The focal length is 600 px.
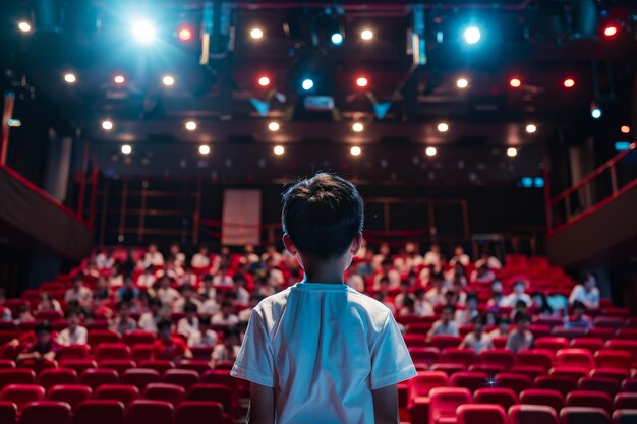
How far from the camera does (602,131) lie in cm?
1097

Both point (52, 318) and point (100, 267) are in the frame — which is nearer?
point (52, 318)

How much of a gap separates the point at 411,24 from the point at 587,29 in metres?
2.28

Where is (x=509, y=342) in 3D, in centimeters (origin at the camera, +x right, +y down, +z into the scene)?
(206, 140, 644)

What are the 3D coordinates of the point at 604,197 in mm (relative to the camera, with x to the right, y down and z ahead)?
(4999, -249, 10430)

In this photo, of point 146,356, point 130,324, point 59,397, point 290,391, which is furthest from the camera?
point 130,324

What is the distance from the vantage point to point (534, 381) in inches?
187

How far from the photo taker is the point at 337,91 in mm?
10492

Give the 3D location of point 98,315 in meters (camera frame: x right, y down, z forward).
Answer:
(-2.86, 1.35, 7.76)

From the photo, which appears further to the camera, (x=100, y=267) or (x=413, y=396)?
(x=100, y=267)

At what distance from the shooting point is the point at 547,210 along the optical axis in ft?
39.9

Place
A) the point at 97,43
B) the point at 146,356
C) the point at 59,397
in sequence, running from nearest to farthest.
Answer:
the point at 59,397 < the point at 146,356 < the point at 97,43

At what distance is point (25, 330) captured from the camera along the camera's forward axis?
6992mm

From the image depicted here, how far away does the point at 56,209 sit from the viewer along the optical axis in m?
10.3

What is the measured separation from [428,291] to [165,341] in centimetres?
462

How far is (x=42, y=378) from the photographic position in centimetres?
486

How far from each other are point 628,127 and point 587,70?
1159mm

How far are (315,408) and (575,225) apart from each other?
1037 cm

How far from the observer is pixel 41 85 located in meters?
10.6

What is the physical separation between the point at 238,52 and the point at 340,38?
2.44m

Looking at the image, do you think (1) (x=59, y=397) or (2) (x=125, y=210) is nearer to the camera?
(1) (x=59, y=397)

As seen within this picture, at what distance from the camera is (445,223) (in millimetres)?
13820

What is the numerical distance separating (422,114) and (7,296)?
861 centimetres
